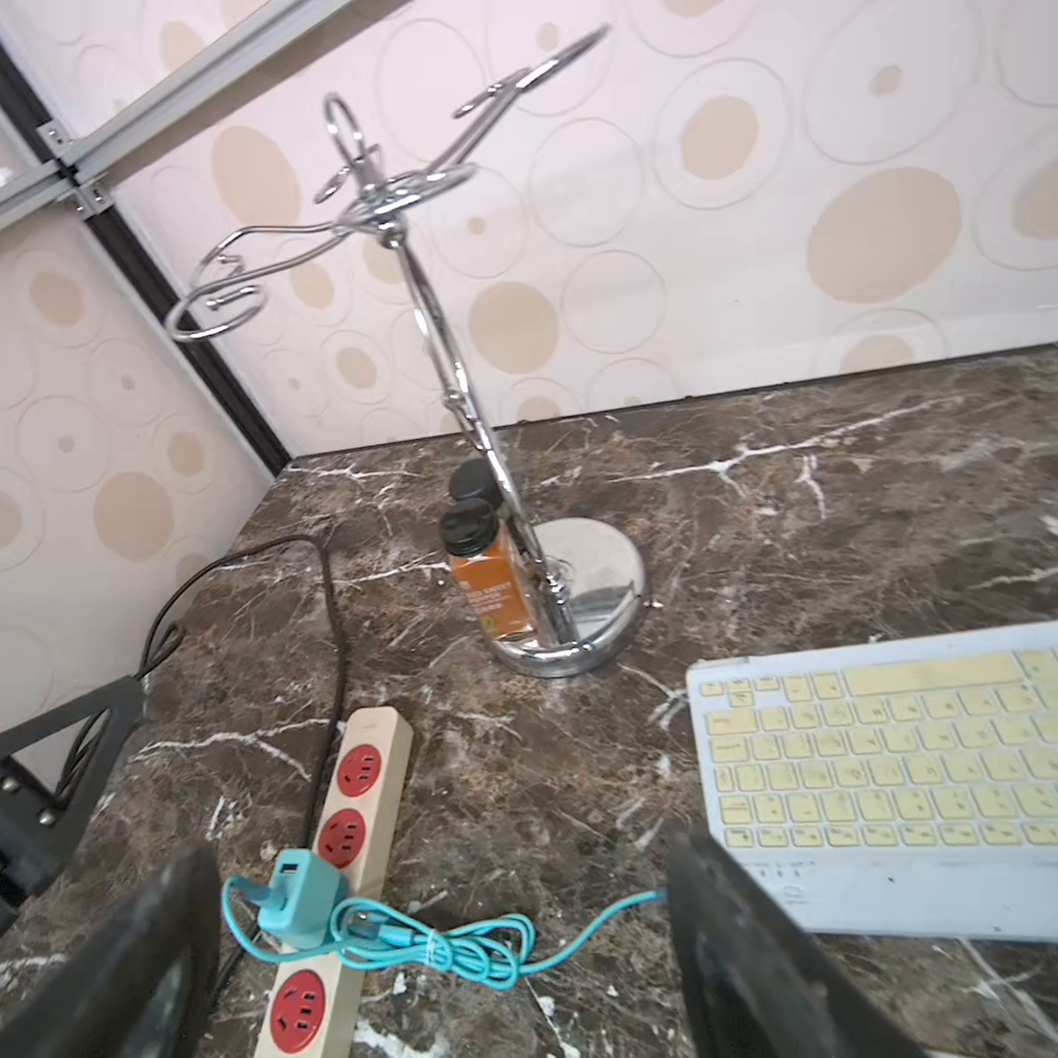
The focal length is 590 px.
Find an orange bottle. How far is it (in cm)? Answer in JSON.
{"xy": [472, 531], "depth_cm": 40.9}
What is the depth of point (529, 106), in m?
0.515
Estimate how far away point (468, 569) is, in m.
0.424
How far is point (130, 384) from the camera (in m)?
0.756
